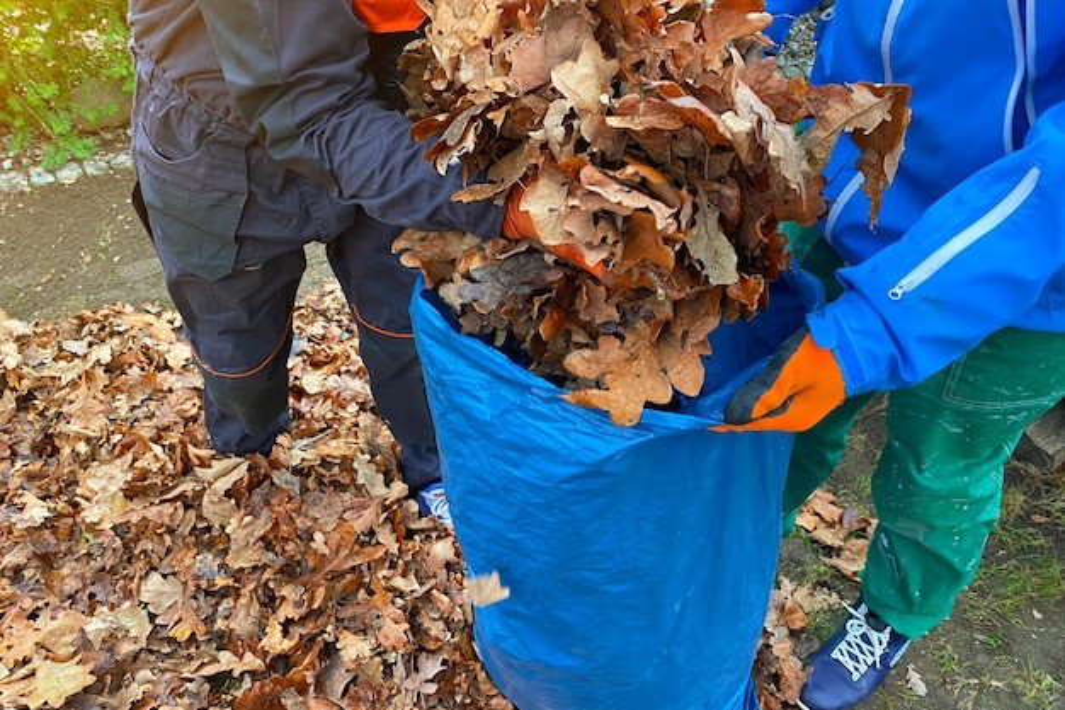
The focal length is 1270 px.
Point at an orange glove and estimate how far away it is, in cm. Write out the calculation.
Position in the image: (788, 390)
Opposite edges: (713, 429), (834, 360)
Apparent size = sqrt((834 - 713)**2 + (429 - 360)**2) = 139 px
Physical size ~ 14.1 cm
Distance = focal length * physical size / apparent size = 1270 * 14.1 / 139 = 128.8 cm
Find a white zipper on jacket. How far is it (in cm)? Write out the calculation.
Position in the image: (967, 237)
Opposite edges: (890, 298), (1038, 177)
Apparent size = sqrt((1038 - 890)**2 + (298 - 177)**2) = 191 px
Physical size ~ 19.2 cm
Distance = focal length * physical size / apparent size = 1270 * 19.2 / 191 = 127.7 cm
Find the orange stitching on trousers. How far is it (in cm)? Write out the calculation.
Position in the image: (247, 372)
Opposite edges: (210, 373), (291, 326)
Apparent size = sqrt((291 - 210)**2 + (373 - 326)**2) = 94 px
Physical size ~ 14.8 cm
Distance = focal length * physical size / apparent size = 1270 * 14.8 / 94 = 200.0 cm
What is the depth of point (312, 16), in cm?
143.6
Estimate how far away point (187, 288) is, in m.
1.842
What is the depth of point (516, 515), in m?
1.457
